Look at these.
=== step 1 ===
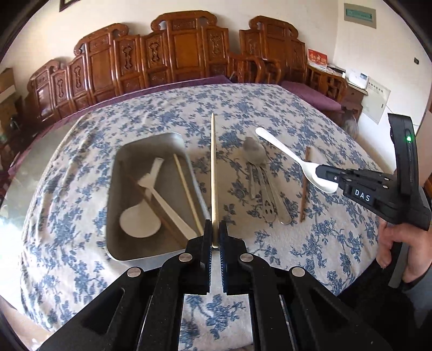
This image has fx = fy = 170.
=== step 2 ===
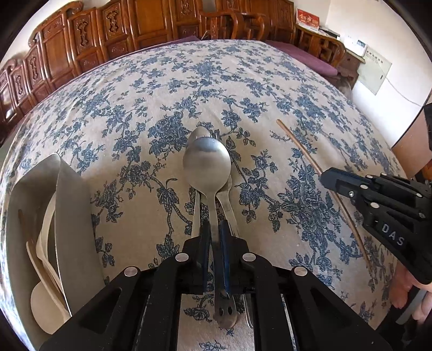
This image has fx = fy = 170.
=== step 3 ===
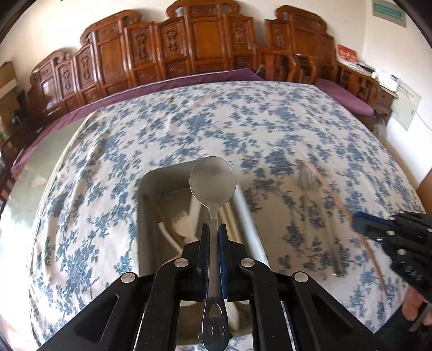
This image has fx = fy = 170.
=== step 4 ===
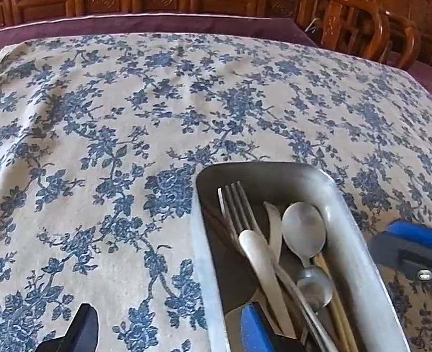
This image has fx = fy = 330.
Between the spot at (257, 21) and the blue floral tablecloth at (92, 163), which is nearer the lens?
blue floral tablecloth at (92, 163)
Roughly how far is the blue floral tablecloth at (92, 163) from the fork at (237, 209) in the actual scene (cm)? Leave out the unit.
17.3
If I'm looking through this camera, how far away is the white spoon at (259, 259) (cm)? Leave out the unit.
21.0
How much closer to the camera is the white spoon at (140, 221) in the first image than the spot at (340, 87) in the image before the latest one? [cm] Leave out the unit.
79.2
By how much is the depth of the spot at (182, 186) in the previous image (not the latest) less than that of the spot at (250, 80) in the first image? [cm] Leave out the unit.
59.4
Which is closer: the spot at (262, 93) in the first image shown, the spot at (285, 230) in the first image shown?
spot at (285, 230) in the first image shown
